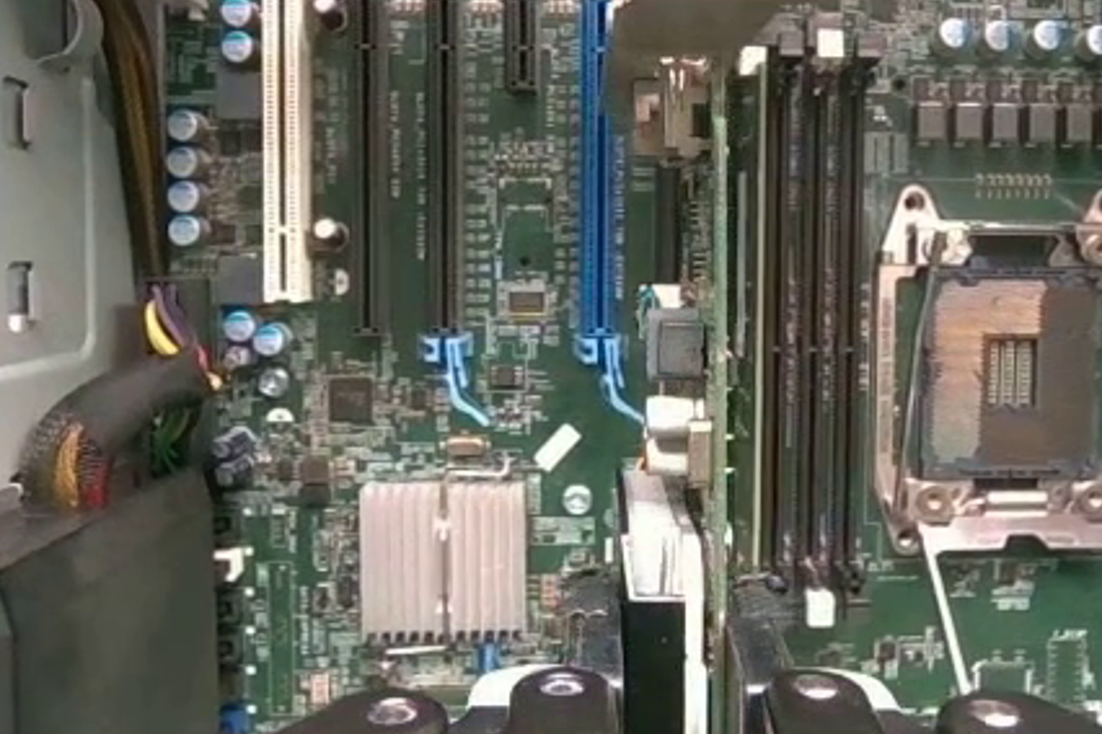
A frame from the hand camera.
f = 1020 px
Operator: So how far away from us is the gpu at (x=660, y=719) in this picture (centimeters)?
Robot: Close to 12.8 cm.
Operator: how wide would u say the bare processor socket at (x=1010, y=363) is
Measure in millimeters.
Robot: Maybe 48 mm.
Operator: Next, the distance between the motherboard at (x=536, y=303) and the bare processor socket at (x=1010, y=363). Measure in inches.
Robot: approx 5.2 in
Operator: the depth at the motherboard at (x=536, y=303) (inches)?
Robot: 10.8 in.
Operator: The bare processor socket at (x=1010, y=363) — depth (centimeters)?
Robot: Maybe 28.5 cm.
